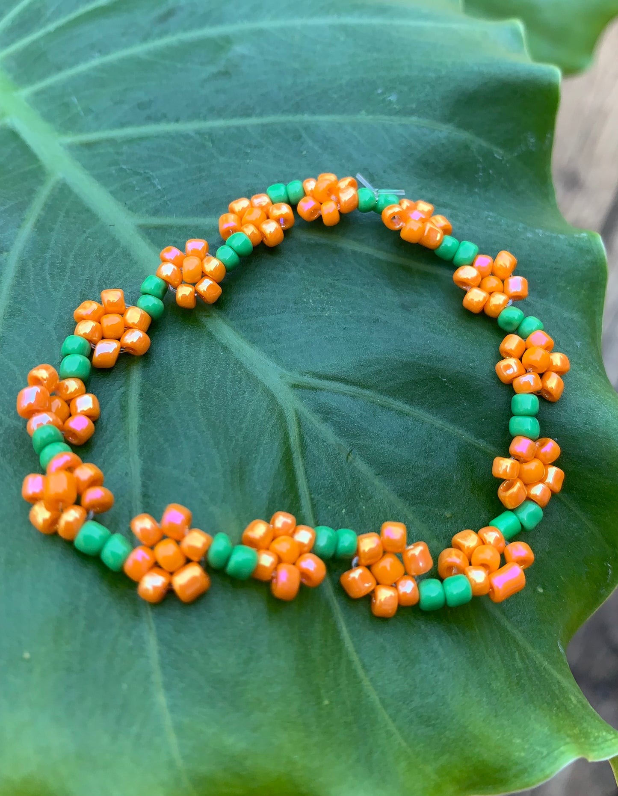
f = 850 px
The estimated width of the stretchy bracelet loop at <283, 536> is 6.2 cm.
